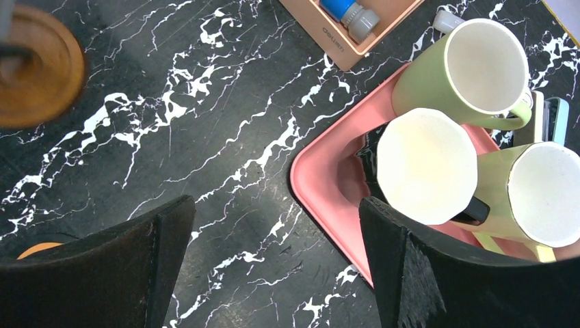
Question: Relative to my gripper, is the pink tray at column 327, row 178 on the left or the right?
Answer: right

Question: Fingertips to the orange-brown coaster at column 41, row 80: how far? Measure in millimeters. Roughly is fine. Say it as you would aloud.
Answer: two hundred sixty-one millimetres

Question: How far do the fingertips need to slide left or right to match up with the olive green mug at column 464, row 80? Measure in millimeters. Roughly is fine. Say it as you would aloud.
Answer: one hundred seventy-three millimetres right

Question: Could you estimate how far the olive green mug at column 464, row 80 is from the camera? Measure in millimeters. Roughly is fine. Say it as you would aloud.
Answer: two hundred seventy-six millimetres

